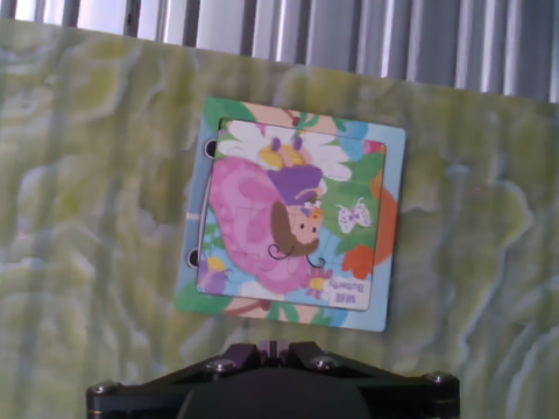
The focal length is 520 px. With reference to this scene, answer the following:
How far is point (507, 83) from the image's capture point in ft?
1.338

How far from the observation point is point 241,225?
0.363m

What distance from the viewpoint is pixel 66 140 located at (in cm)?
35.4

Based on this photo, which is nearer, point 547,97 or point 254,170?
point 254,170

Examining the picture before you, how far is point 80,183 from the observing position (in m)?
0.354

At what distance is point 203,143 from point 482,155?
8.26 inches

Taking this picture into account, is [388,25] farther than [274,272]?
Yes

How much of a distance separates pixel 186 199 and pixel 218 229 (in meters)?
0.030

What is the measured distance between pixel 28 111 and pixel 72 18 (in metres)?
0.072

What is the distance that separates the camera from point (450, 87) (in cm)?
39.9

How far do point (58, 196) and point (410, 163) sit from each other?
0.814 ft

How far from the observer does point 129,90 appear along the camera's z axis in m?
0.363

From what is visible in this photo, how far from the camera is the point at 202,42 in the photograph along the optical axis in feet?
1.233

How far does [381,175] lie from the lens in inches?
15.04

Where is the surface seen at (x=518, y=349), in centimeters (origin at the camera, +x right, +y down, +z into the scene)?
(17.7, 10.4, 39.1)

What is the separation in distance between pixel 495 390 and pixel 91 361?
0.284 meters

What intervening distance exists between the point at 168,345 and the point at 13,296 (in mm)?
104

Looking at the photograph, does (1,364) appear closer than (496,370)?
Yes

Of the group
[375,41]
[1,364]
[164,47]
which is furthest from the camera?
[375,41]

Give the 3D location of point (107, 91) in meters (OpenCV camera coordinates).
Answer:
(-0.117, -0.081, 0.360)

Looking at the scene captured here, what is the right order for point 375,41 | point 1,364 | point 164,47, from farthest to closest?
point 375,41 > point 164,47 > point 1,364

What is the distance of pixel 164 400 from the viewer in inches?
4.48

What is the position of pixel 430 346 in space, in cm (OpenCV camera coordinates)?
(10.9, 9.9, 38.1)
